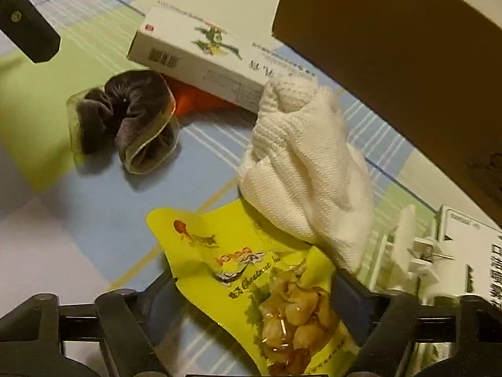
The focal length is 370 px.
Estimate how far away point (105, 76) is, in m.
0.236
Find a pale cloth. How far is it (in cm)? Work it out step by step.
Pixel: (301, 175)
Endpoints: (293, 235), (336, 99)
Span in the image = sqrt((336 - 293)^2 + (235 - 99)^2) = 143 px
True span ≈ 6.8 cm
Depth = focal length * true span / span in the image = 370 * 6.8 / 143 = 17.6 cm
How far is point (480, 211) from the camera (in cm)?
24.0
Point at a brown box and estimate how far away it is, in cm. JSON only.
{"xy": [491, 91], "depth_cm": 19.7}
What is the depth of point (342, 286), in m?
0.117
